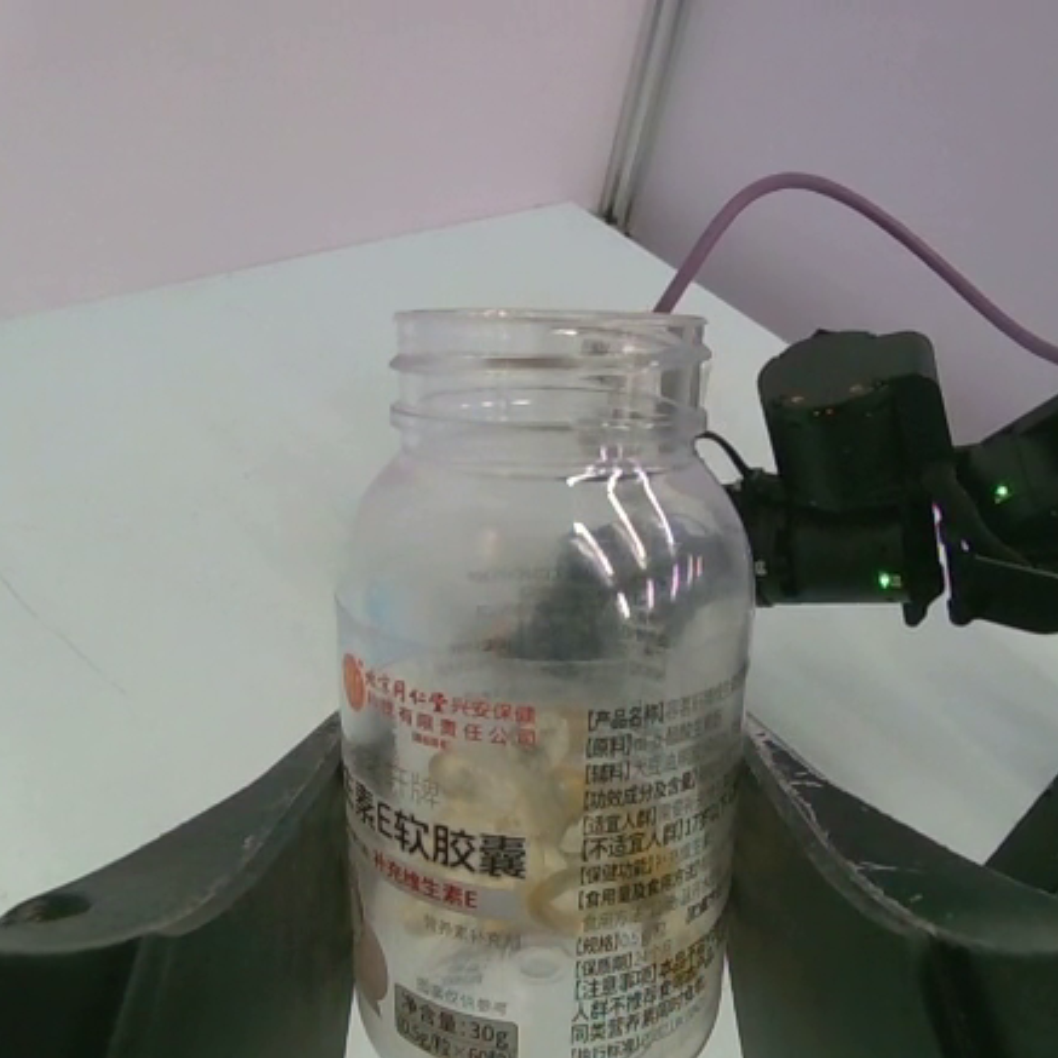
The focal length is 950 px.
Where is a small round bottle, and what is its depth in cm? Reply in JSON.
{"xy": [545, 587], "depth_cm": 9.7}
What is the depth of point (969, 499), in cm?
38.0
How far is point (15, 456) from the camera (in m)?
0.574
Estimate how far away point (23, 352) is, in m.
0.640
